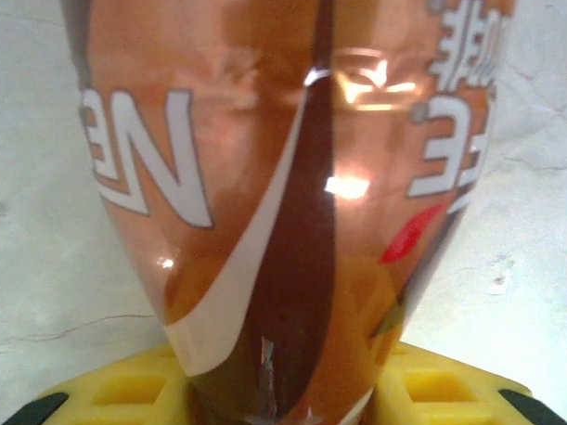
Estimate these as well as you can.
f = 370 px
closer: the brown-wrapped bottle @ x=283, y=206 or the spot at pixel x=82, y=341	The brown-wrapped bottle @ x=283, y=206.
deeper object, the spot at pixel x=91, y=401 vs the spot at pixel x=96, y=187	The spot at pixel x=96, y=187.
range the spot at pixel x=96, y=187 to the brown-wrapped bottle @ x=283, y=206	2.1 inches.
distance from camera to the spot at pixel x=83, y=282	3.2 inches.
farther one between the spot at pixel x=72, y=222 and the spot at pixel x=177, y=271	The spot at pixel x=72, y=222.
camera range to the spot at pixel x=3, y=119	2.9 inches.
